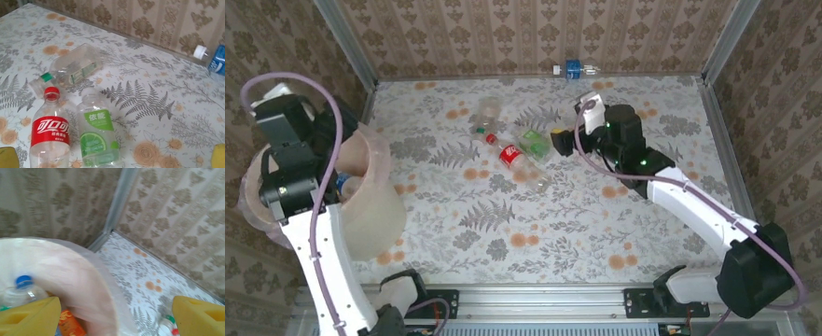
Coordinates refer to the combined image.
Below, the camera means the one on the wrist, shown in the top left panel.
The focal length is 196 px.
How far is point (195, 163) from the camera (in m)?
0.324
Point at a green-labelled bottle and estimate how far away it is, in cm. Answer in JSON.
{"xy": [98, 138], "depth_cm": 29.8}
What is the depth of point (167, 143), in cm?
34.8
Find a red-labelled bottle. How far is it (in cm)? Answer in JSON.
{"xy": [51, 145], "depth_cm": 29.4}
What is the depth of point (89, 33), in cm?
57.9
